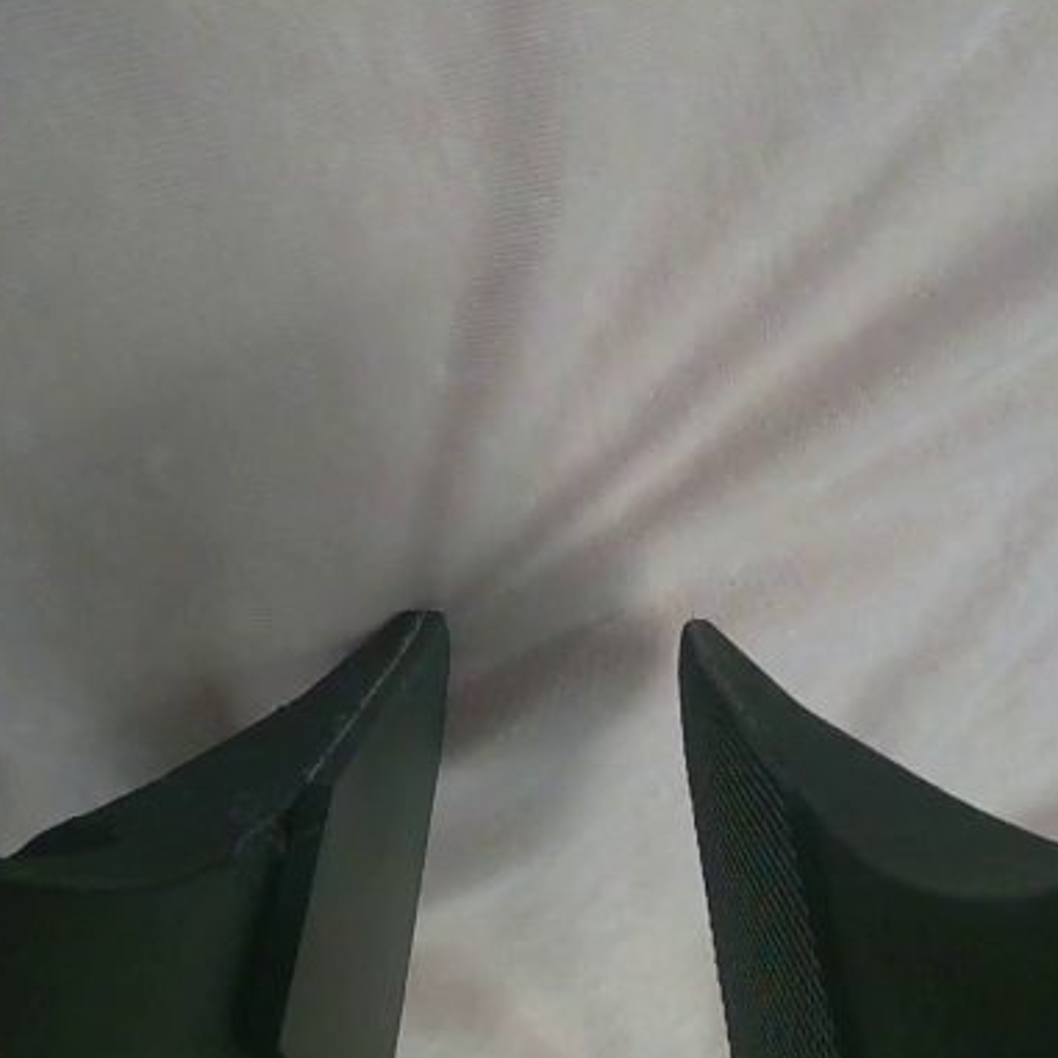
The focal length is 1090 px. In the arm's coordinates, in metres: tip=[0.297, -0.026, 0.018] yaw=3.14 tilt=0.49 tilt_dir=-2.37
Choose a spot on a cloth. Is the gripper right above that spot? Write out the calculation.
Cloth: at (895, 254)
Where the gripper would land: (531, 604)
Offset right in the image ~ 0.054 m
Offset up in the image ~ 0.046 m
Image right, in the arm's axes = (cos(yaw), sin(yaw)) = (cos(3.14), sin(3.14)) = (-1.000, 0.002)
Image up, in the arm's axes = (-sin(yaw), cos(yaw)) = (-0.002, -1.000)
Move = offset right * image right + offset up * image up = 0.054 * (-1.000, 0.002) + 0.046 * (-0.002, -1.000) = (-0.054, -0.046) m
New position = tip + move = (0.297, -0.026) + (-0.054, -0.046) = (0.243, -0.072) m
Length of the move = sqrt((-0.054)**2 + (-0.046)**2) = 0.071 m
Lined up (within 0.02 m)? 0.071 >= 0.02, so no
